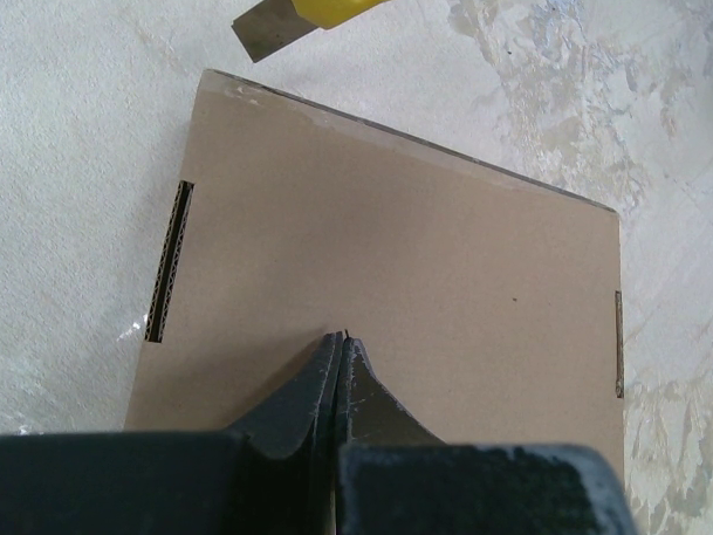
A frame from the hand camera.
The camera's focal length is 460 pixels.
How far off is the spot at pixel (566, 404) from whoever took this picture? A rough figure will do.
Somewhere near 19 centimeters.

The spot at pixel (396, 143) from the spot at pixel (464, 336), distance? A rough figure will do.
roughly 8 centimeters

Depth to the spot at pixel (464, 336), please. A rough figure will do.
Approximately 18 centimeters.

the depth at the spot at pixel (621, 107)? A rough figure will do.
About 29 centimeters from the camera.

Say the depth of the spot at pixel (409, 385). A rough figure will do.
Roughly 16 centimeters from the viewpoint.

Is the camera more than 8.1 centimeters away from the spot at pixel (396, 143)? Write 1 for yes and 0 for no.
1

